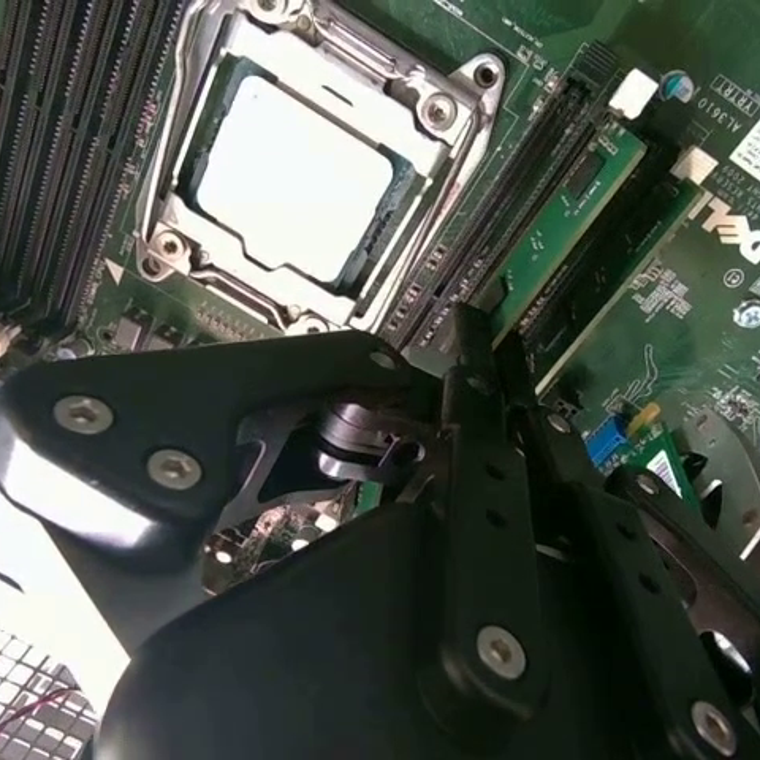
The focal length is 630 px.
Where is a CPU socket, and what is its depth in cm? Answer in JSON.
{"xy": [317, 154], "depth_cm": 15.7}
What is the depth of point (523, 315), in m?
0.161
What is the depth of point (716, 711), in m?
0.068
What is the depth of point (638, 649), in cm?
7.3
